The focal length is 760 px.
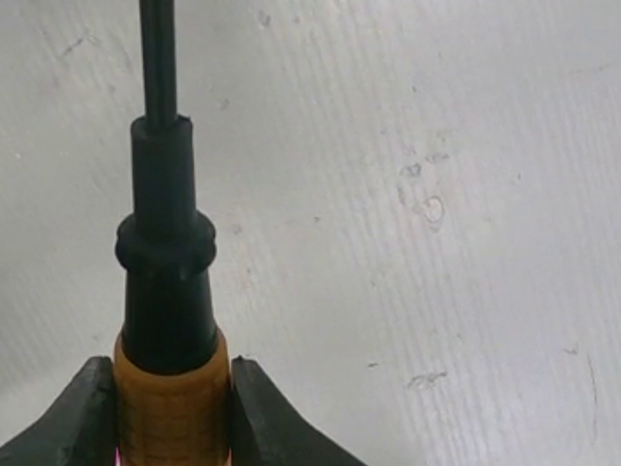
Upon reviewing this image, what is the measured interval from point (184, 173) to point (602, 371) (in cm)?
27.4

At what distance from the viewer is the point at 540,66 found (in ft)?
0.940

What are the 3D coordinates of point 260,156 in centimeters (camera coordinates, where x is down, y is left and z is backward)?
(-2.8, 2.0, -28.5)

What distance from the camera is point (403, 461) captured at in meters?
0.347

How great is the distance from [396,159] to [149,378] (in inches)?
7.26

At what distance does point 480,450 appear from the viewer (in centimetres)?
35.0

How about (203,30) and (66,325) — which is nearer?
(203,30)

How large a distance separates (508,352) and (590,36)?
0.126m

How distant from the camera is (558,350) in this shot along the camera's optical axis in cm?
33.3

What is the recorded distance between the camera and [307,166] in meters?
0.289

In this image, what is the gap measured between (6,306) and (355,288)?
14.2 cm

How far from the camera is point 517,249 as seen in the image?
313 mm

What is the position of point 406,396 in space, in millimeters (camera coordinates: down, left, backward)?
(70, -40, -334)

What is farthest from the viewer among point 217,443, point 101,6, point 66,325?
point 66,325

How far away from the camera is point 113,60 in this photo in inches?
10.41

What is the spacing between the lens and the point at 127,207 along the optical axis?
28.5 centimetres

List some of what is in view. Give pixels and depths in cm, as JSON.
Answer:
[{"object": "screwdriver", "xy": [170, 456], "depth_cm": 13.4}]

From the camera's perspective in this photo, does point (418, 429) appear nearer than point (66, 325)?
No
